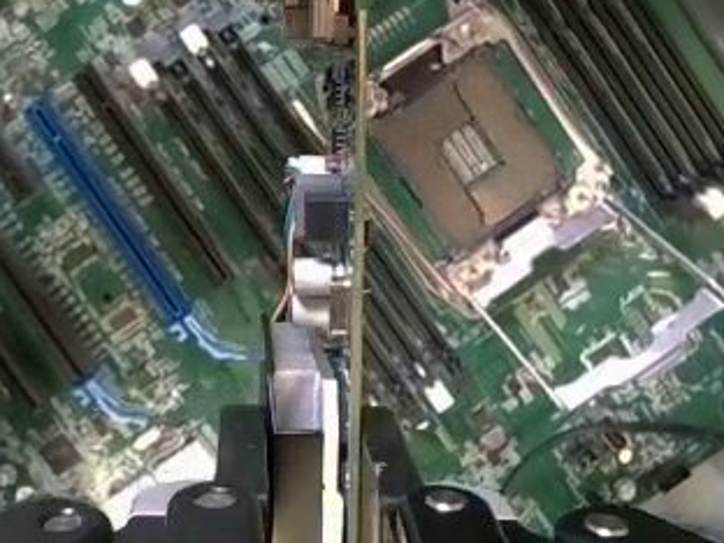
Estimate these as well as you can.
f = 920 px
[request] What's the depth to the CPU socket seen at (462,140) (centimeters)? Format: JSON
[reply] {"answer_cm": 32.7}
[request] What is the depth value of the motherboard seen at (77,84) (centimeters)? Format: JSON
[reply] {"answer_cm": 29.9}
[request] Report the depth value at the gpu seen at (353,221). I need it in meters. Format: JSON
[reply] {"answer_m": 0.152}
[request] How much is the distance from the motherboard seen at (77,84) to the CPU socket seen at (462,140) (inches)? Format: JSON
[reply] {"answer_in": 5.3}
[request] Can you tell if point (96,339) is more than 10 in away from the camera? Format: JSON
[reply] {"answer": true}
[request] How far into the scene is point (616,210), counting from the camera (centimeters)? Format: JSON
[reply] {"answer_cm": 32.2}
